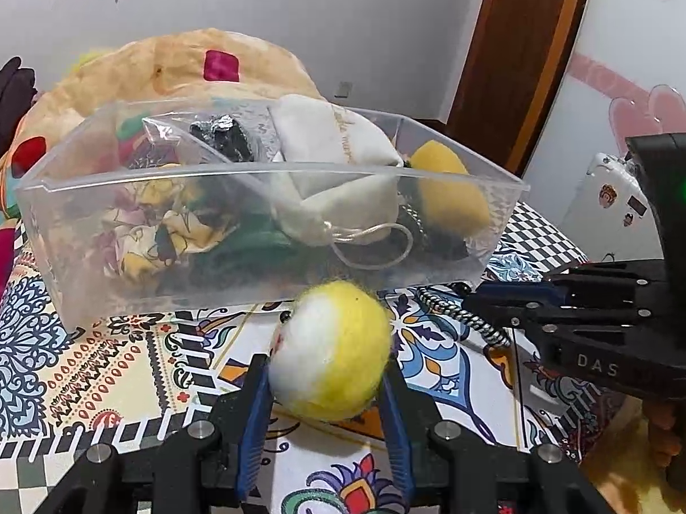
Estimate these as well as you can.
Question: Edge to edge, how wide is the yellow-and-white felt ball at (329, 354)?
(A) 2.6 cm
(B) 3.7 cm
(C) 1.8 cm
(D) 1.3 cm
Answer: B

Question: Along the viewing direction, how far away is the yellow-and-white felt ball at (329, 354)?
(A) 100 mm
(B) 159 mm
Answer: A

